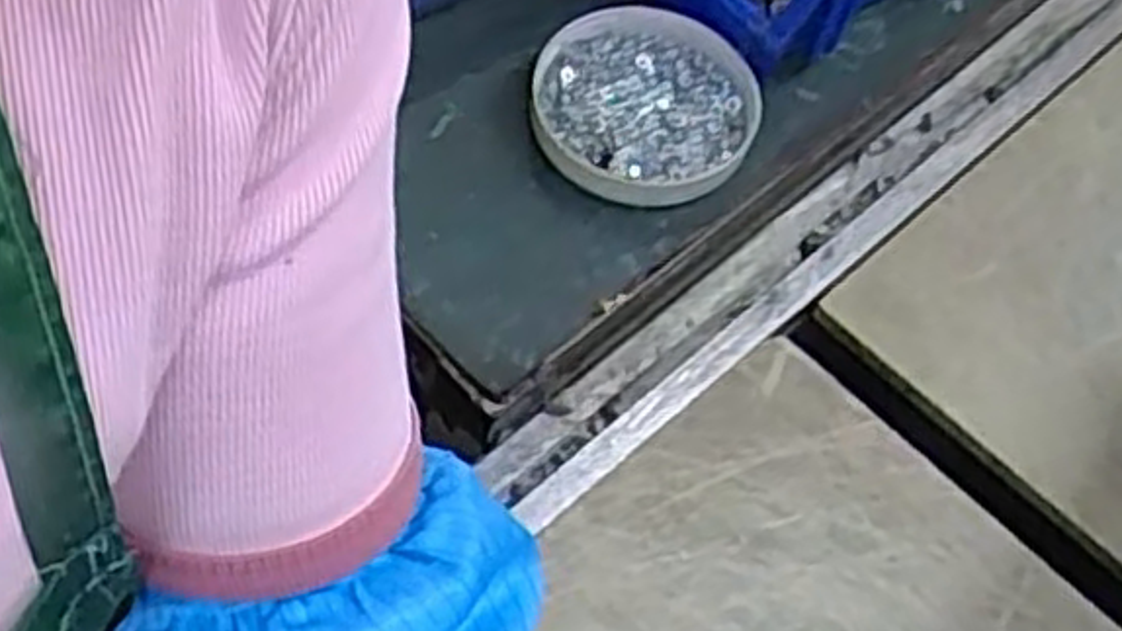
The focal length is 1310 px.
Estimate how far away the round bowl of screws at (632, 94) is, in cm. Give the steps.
Opposite edges: (529, 106), (762, 106)
Physical size ≈ 10.8 cm
Size in the image = 762 - 529 = 233 px
Depth = focal length · physical size / size in the image = 1310 · 10.8 / 233 = 60.7 cm
